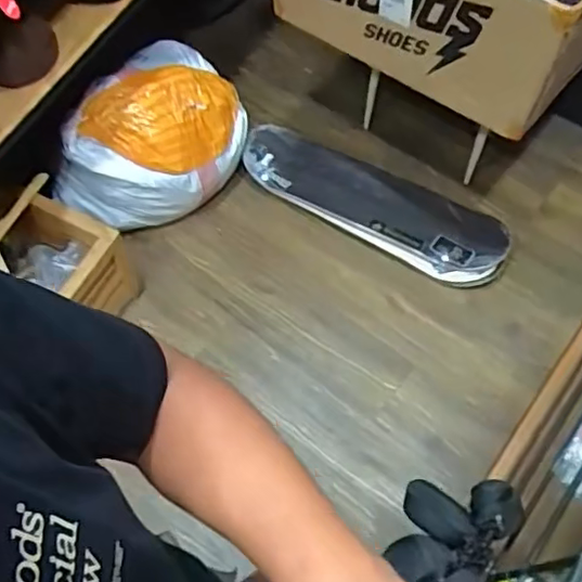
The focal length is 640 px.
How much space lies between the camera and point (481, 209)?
175.5 cm

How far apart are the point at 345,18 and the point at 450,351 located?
82.5cm

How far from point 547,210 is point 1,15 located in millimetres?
1431

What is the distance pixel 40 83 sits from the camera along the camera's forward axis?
127.8 cm

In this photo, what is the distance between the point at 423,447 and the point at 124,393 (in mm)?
1181

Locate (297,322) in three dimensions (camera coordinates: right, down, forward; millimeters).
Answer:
(17, 82, 1686)

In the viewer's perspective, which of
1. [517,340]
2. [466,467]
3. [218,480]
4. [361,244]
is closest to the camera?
[218,480]

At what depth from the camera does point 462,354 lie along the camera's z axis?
1.600 metres

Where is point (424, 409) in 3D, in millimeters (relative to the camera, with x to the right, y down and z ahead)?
(318, 282, 1536)

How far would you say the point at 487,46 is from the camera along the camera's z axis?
122.7 cm

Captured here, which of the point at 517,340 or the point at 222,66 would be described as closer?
the point at 517,340

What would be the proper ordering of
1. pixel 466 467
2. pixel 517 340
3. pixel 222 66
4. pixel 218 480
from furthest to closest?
pixel 222 66, pixel 517 340, pixel 466 467, pixel 218 480

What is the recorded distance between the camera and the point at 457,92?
4.438ft

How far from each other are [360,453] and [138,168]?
0.900 meters

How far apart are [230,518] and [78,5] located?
1.279 meters

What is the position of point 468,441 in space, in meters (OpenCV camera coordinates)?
(0.408, 0.346, 1.480)

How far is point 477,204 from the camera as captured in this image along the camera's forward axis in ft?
5.780

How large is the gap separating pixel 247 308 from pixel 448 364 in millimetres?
541

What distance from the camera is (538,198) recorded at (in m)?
1.807

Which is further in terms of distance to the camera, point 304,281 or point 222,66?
point 222,66

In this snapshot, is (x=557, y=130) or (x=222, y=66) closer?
(x=557, y=130)

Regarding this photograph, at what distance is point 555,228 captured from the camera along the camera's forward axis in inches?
70.05

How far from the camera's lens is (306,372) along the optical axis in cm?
162.7
